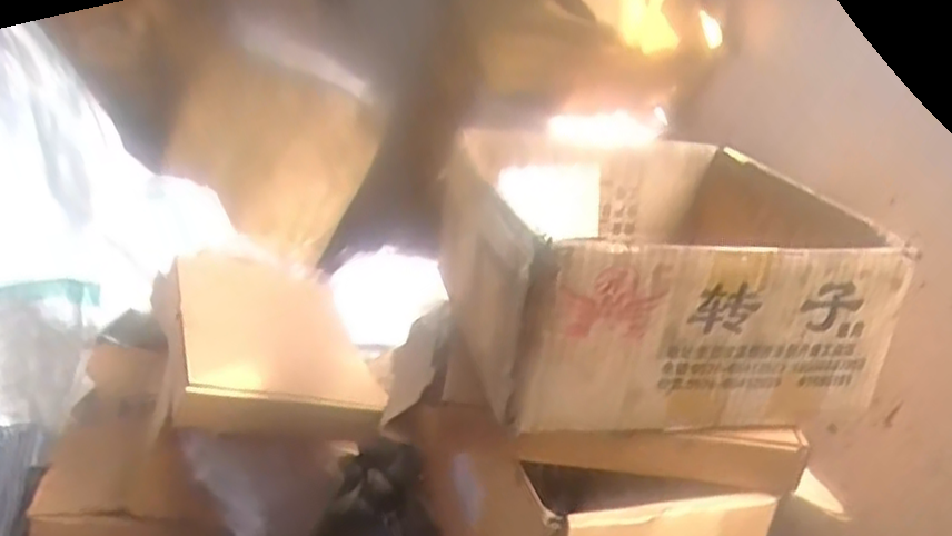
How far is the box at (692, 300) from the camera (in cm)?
66.9
